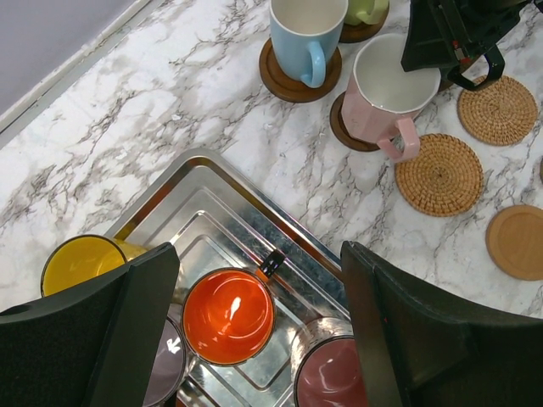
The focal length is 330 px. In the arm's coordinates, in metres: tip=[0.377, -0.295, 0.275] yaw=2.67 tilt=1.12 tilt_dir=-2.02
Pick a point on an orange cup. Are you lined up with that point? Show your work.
Orange cup: at (229, 309)
Going straight down, the gripper lands at: (273, 271)
Error right in the picture ≈ -0.049 m
Error up in the picture ≈ -0.040 m
Picture right, in the arm's axes = (cos(yaw), sin(yaw)) = (cos(2.67), sin(2.67)) = (-0.891, 0.454)
Picture up, in the arm's axes = (-sin(yaw), cos(yaw)) = (-0.454, -0.891)
Move = error right × picture right + error up × picture up = -0.049 × (-0.891, 0.454) + (-0.040) × (-0.454, -0.891) = (0.062, 0.013) m
Target = tip + move = (0.377, -0.295) + (0.062, 0.013) = (0.439, -0.282) m
Distance to move = √(0.062² + 0.013²) = 0.063 m
Lined up (within 0.02 m)? 0.063 ≥ 0.02, so no
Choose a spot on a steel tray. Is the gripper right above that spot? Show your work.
Steel tray: at (200, 207)
Going straight down, the gripper lands at: (273, 271)
Error right in the picture ≈ -0.092 m
Error up in the picture ≈ 0.082 m
Picture right, in the arm's axes = (cos(yaw), sin(yaw)) = (cos(2.67), sin(2.67)) = (-0.891, 0.454)
Picture up, in the arm's axes = (-sin(yaw), cos(yaw)) = (-0.454, -0.891)
Move = error right × picture right + error up × picture up = -0.092 × (-0.891, 0.454) + 0.082 × (-0.454, -0.891) = (0.045, -0.115) m
Target = tip + move = (0.377, -0.295) + (0.045, -0.115) = (0.422, -0.410) m
Distance to move = √(0.045² + (-0.115)²) = 0.123 m
Lined up (within 0.02 m)? 0.123 ≥ 0.02, so no
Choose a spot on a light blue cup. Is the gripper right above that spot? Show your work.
Light blue cup: at (306, 25)
Going straight down, the gripper lands at: (273, 271)
Error right in the picture ≈ 0.043 m
Error up in the picture ≈ 0.301 m
Picture right, in the arm's axes = (cos(yaw), sin(yaw)) = (cos(2.67), sin(2.67)) = (-0.891, 0.454)
Picture up, in the arm's axes = (-sin(yaw), cos(yaw)) = (-0.454, -0.891)
Move = error right × picture right + error up × picture up = 0.043 × (-0.891, 0.454) + 0.301 × (-0.454, -0.891) = (-0.175, -0.249) m
Target = tip + move = (0.377, -0.295) + (-0.175, -0.249) = (0.202, -0.544) m
Distance to move = √((-0.175)² + (-0.249)²) = 0.304 m
Lined up (within 0.02 m)? 0.304 ≥ 0.02, so no
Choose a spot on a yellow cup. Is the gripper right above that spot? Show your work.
Yellow cup: at (86, 256)
Going straight down, the gripper lands at: (273, 271)
Error right in the picture ≈ -0.202 m
Error up in the picture ≈ 0.017 m
Picture right, in the arm's axes = (cos(yaw), sin(yaw)) = (cos(2.67), sin(2.67)) = (-0.891, 0.454)
Picture up, in the arm's axes = (-sin(yaw), cos(yaw)) = (-0.454, -0.891)
Move = error right × picture right + error up × picture up = -0.202 × (-0.891, 0.454) + 0.017 × (-0.454, -0.891) = (0.172, -0.107) m
Target = tip + move = (0.377, -0.295) + (0.172, -0.107) = (0.549, -0.402) m
Distance to move = √(0.172² + (-0.107)²) = 0.203 m
Lined up (within 0.02 m)? 0.203 ≥ 0.02, so no
